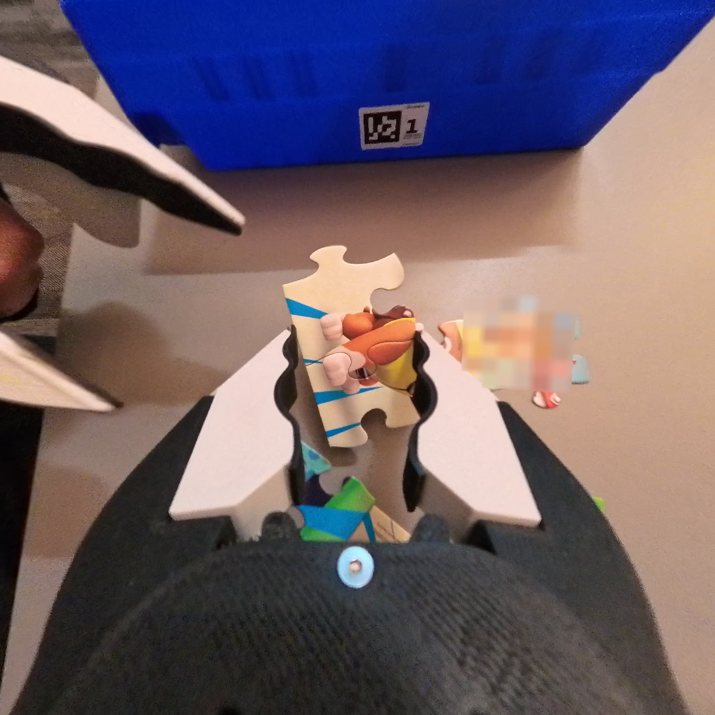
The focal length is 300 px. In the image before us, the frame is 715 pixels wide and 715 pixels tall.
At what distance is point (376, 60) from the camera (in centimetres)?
14.6

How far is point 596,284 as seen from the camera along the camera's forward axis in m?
0.19

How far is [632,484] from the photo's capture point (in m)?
0.17

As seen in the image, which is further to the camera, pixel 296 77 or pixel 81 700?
pixel 296 77

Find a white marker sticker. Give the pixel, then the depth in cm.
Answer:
(392, 126), 18.5 cm

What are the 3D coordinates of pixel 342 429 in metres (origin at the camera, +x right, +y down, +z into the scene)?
(-0.007, 0.037, 0.156)

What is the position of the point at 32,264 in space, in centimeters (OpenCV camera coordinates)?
(-15.0, -4.3, 14.0)

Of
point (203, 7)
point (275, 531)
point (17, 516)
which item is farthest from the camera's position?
point (17, 516)

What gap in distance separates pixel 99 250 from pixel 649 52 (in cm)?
33.6

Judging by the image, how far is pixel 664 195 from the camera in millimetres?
199

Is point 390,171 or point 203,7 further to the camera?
point 390,171

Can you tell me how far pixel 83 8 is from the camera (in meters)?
0.12

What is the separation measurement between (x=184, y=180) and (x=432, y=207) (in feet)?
0.52

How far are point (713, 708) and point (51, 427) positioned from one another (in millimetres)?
395

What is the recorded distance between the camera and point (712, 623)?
6.12 inches

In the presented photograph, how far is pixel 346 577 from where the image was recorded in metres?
0.05

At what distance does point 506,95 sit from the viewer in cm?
16.7

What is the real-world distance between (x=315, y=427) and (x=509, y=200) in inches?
7.77
